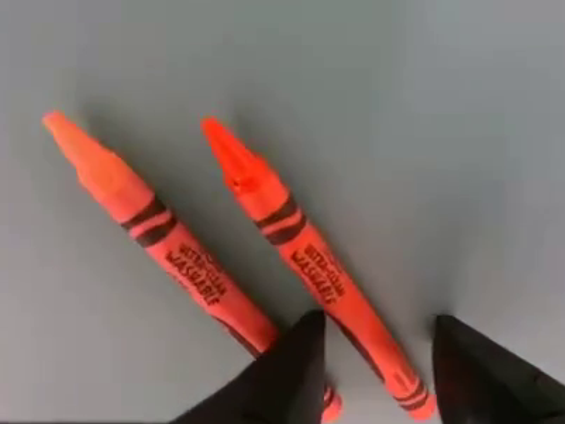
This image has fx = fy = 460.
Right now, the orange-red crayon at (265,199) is 4.5 cm from the gripper tips.
